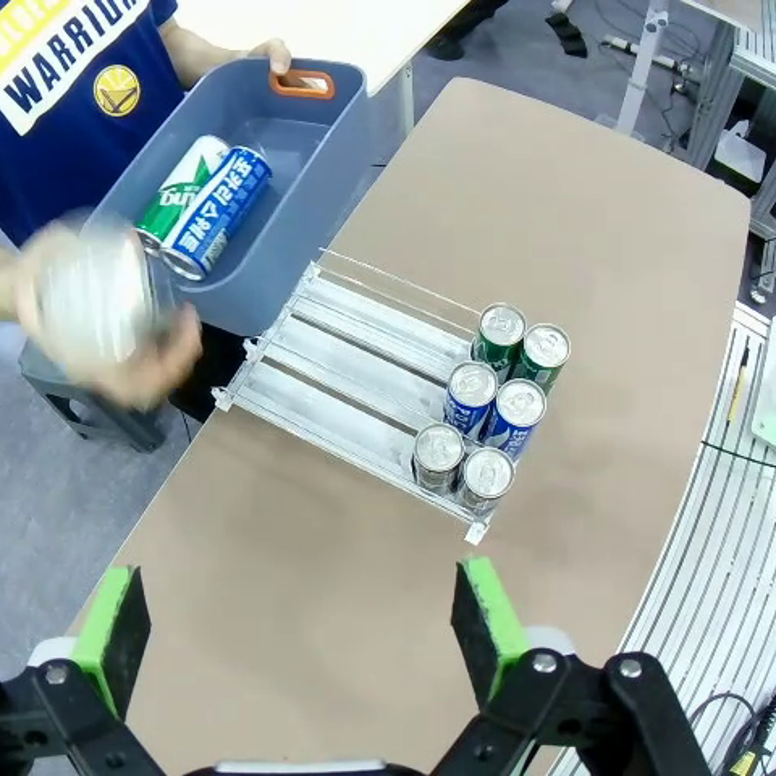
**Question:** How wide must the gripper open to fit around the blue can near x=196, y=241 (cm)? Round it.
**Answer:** 5 cm.

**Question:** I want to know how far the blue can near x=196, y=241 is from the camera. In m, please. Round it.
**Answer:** 0.53 m.

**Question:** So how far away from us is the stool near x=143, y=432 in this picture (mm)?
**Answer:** 1638 mm.

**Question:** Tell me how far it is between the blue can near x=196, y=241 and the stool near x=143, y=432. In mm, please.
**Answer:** 1196 mm.

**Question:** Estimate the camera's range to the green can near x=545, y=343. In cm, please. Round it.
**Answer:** 58 cm.

